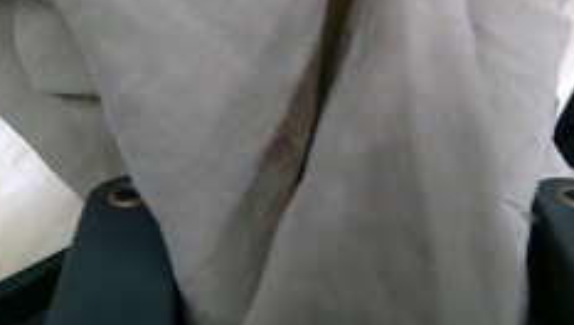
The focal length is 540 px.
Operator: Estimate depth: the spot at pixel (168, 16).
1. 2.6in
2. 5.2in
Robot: 1
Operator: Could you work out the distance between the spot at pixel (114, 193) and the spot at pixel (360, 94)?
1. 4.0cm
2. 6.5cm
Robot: 1
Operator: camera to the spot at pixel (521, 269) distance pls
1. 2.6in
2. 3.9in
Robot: 1
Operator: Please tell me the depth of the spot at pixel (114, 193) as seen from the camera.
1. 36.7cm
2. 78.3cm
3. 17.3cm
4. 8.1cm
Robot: 4
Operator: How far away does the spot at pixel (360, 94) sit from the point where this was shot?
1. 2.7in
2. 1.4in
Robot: 1
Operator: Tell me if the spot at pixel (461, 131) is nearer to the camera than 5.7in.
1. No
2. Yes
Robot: 2
